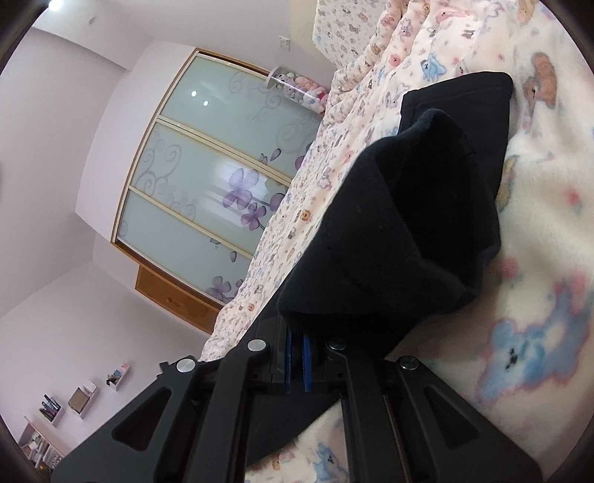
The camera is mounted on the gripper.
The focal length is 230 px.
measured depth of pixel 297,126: 6.6 ft.
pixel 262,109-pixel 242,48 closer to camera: Pixel 242,48.
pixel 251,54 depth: 5.1 ft.
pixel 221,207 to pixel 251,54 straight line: 5.1 ft.
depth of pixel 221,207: 7.3 ft.
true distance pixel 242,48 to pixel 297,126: 3.2 ft.
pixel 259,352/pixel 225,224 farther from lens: Pixel 225,224.
